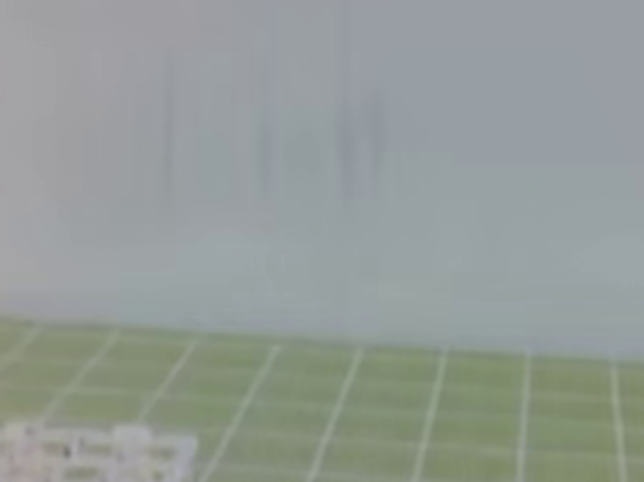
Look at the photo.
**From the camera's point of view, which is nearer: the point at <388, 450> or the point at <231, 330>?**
It looks like the point at <388, 450> is nearer.

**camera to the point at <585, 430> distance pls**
About 27.5 inches from the camera.

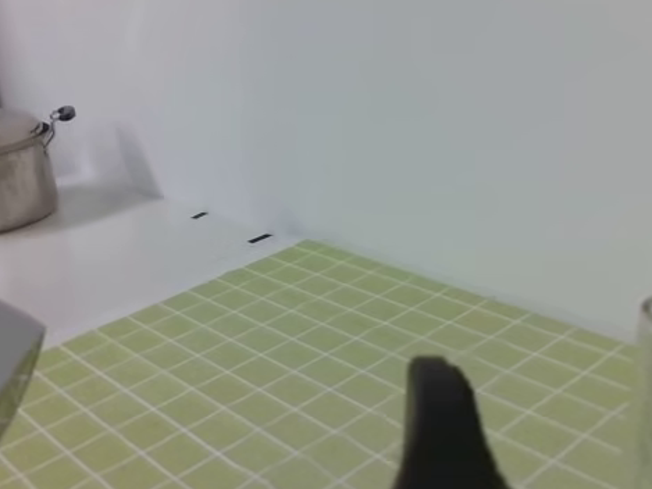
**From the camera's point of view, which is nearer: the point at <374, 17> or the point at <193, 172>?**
It looks like the point at <374, 17> is nearer.

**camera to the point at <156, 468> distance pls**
About 25.1 inches from the camera.

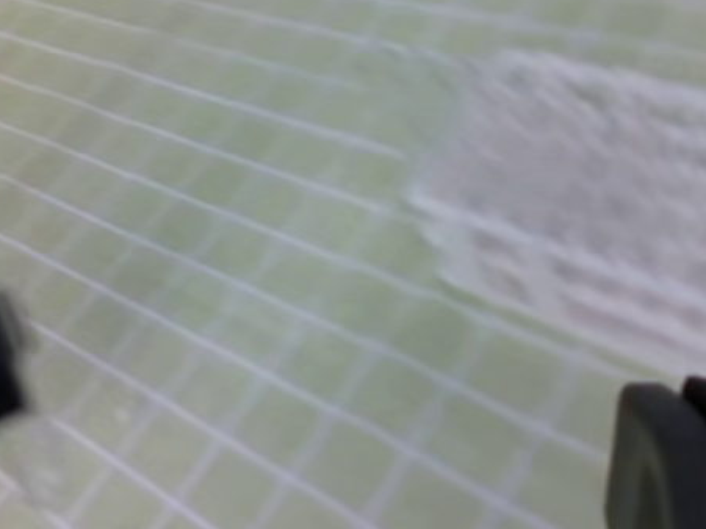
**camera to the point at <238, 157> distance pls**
About 24.2 inches from the camera.

